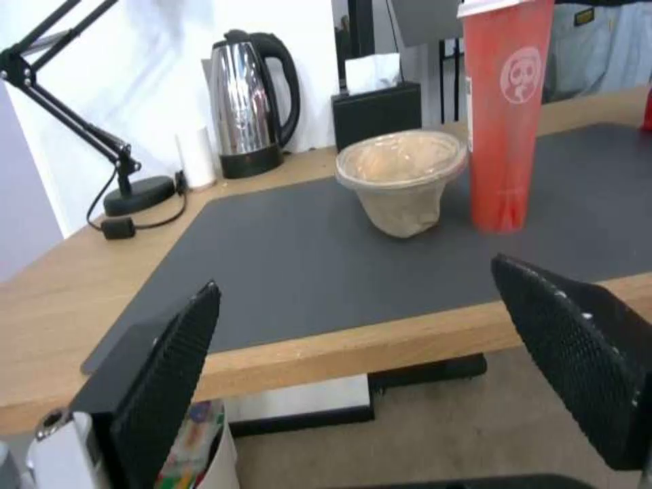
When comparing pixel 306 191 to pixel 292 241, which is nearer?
pixel 292 241

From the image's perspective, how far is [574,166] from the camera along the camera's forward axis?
1.575ft

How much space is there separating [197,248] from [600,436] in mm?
460

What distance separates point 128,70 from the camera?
826 millimetres

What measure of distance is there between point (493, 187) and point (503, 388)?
1.157 metres

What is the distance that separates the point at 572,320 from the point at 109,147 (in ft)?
2.680

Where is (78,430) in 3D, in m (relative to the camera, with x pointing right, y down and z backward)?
(-0.045, 0.025, -0.061)

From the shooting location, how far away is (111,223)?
0.557 m

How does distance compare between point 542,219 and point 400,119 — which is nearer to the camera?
point 542,219

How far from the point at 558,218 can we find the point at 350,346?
27.5cm

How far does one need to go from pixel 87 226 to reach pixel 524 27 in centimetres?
74.9

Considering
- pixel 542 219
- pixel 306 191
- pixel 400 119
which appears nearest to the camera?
pixel 542 219

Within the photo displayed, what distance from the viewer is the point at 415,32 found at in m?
1.870

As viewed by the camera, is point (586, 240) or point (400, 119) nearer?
point (586, 240)

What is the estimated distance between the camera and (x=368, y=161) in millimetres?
480

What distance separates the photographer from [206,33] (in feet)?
2.626

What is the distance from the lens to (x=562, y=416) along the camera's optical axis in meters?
1.162

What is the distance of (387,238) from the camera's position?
1.308 feet

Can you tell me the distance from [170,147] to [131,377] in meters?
0.923

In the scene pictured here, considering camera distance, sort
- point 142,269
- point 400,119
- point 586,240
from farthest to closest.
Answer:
point 400,119 → point 142,269 → point 586,240

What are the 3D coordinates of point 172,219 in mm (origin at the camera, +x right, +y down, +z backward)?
(-267, -42, -587)

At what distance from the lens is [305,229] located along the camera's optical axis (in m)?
0.459

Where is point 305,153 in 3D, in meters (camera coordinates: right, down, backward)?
(-0.048, -0.189, -0.859)
